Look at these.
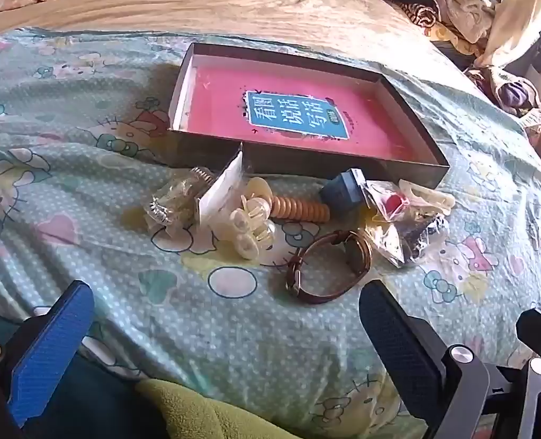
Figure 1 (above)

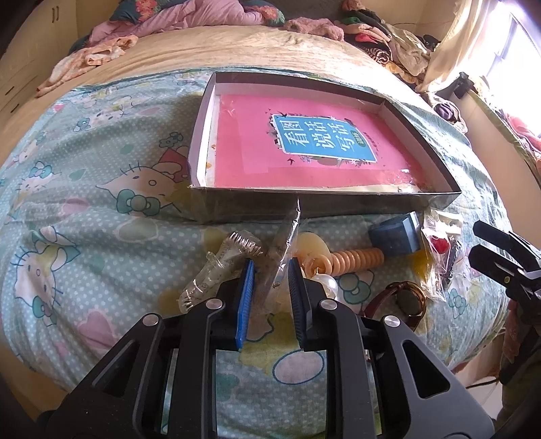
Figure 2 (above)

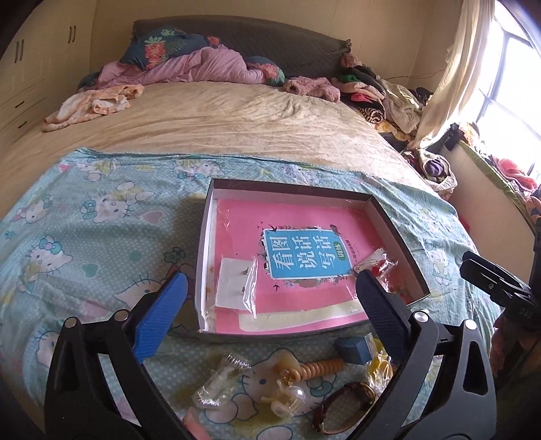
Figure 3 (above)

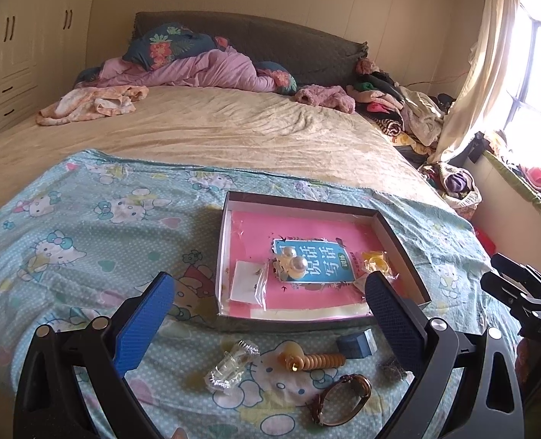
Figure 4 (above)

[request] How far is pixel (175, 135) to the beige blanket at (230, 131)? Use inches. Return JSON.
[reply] {"result_in": 7.0}
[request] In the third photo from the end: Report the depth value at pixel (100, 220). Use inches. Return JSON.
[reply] {"result_in": 4.7}
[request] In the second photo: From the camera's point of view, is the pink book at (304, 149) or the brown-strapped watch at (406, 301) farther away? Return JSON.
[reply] {"result": "pink book"}
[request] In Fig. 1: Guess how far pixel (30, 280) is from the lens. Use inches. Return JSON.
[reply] {"result_in": 7.4}
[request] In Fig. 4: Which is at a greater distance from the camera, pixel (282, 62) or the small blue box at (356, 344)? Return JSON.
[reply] {"result": "pixel (282, 62)"}
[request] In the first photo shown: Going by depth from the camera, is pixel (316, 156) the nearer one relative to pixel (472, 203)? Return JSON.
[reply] {"result": true}
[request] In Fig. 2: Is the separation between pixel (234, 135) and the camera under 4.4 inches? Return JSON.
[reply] {"result": false}
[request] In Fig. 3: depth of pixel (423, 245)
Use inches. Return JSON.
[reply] {"result_in": 13.2}
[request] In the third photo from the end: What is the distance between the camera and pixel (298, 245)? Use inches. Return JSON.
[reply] {"result_in": 5.7}
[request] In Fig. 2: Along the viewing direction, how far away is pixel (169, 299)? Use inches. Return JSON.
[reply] {"result_in": 4.7}
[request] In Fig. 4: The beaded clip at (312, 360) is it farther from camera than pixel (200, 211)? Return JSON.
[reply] {"result": false}
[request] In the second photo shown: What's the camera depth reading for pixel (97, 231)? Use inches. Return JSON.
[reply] {"result_in": 4.6}
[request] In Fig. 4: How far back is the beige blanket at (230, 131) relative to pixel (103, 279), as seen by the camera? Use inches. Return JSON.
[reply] {"result_in": 18.3}
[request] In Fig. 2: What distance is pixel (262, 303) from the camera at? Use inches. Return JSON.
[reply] {"result_in": 4.4}
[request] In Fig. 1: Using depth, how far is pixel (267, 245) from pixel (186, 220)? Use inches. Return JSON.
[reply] {"result_in": 2.6}
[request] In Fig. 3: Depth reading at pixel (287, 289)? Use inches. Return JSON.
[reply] {"result_in": 9.2}
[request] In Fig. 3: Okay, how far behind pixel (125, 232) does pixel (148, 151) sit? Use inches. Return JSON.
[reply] {"result_in": 6.3}
